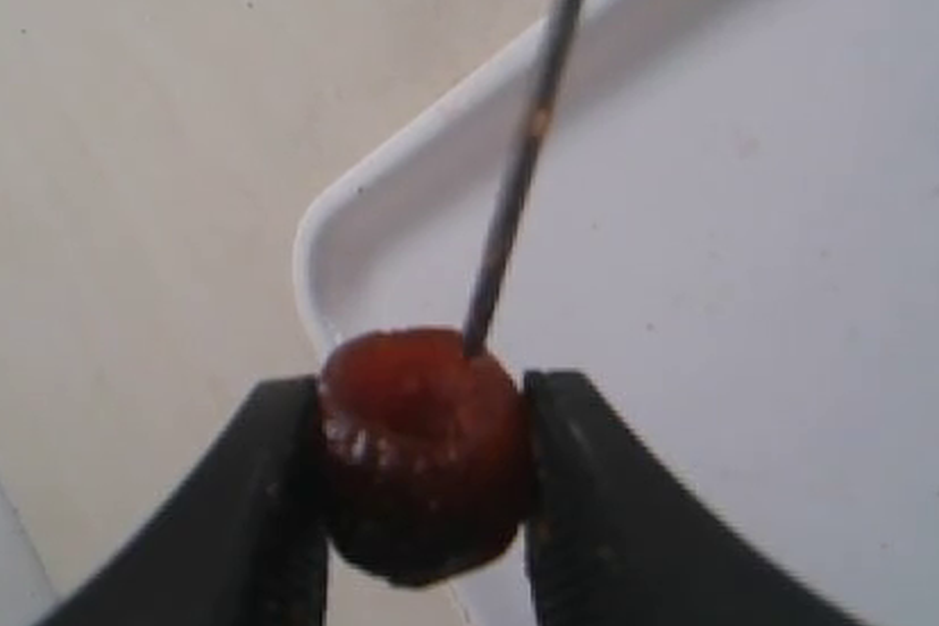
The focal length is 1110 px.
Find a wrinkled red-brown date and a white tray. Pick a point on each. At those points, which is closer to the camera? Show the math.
Wrinkled red-brown date: pixel (425, 425), depth ~ 10.6 cm
White tray: pixel (828, 243), depth ~ 20.5 cm
Compare the depths: 10.6 < 20.5
Answer: wrinkled red-brown date
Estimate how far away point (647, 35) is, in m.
0.22
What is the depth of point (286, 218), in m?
0.30
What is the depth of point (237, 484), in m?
0.09
